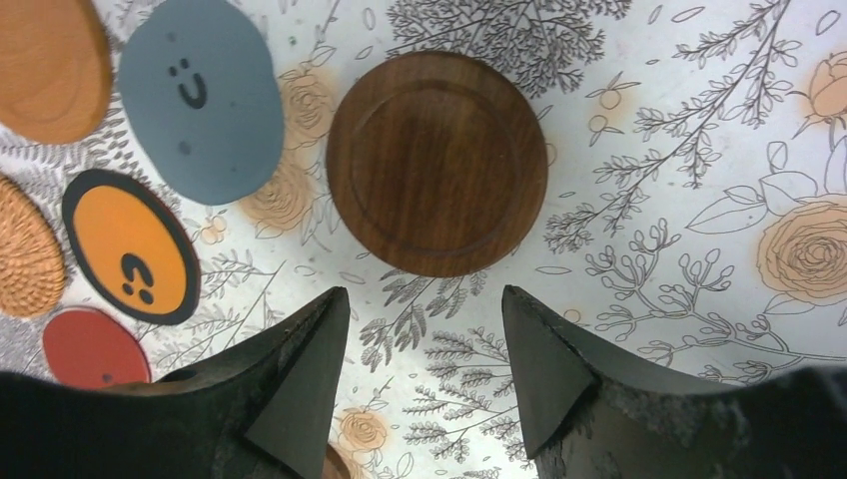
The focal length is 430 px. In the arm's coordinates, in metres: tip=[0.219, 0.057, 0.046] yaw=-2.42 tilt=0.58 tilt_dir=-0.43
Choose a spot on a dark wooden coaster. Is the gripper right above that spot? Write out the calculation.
Dark wooden coaster: at (436, 163)
Spot straight below the gripper: (448, 258)
Offset right in the picture ≈ -0.005 m
Offset up in the picture ≈ 0.039 m
Picture right, in the arm's axes = (cos(yaw), sin(yaw)) = (cos(-2.42), sin(-2.42)) = (-0.751, -0.661)
Picture up, in the arm's axes = (-sin(yaw), cos(yaw)) = (0.661, -0.751)
Move = offset right · picture right + offset up · picture up = -0.005 · (-0.751, -0.661) + 0.039 · (0.661, -0.751) = (0.030, -0.026) m
Goal = tip + move = (0.219, 0.057) + (0.030, -0.026) = (0.249, 0.031) m
Distance to move = √(0.030² + (-0.026)²) = 0.040 m
Lined up (within 0.02 m)? 0.040 ≥ 0.02, so no
